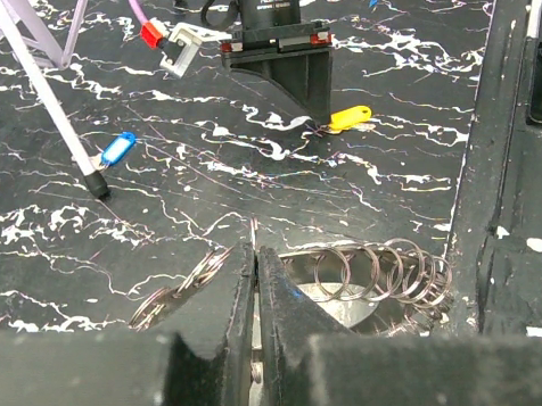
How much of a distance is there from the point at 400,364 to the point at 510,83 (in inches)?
20.78

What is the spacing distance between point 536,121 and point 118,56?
20.42 inches

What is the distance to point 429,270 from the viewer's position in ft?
1.24

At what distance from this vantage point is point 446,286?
0.37m

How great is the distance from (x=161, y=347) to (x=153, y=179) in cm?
45.9

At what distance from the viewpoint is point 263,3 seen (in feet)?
1.27

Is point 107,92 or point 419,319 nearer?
point 419,319

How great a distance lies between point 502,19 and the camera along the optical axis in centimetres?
53.1

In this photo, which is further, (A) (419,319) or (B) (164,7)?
(B) (164,7)

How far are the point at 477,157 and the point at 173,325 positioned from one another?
1.372 ft

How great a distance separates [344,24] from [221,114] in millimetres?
202

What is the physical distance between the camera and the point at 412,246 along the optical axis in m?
0.39

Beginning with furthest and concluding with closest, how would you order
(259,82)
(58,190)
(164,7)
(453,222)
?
1. (164,7)
2. (259,82)
3. (58,190)
4. (453,222)

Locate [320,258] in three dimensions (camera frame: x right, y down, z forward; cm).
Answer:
(4.3, 4.9, 39.2)

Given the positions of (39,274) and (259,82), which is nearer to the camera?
(39,274)

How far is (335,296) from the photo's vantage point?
372mm

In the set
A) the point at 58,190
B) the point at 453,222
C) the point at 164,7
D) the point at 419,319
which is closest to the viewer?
the point at 419,319

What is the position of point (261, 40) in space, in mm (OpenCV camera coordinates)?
(-9, -144, 393)

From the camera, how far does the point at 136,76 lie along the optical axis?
582 millimetres

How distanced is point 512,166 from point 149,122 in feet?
1.29

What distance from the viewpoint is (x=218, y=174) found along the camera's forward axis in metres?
0.47

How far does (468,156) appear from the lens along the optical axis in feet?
1.42

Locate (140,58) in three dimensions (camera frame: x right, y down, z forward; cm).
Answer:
(-17.8, -19.7, 60.1)
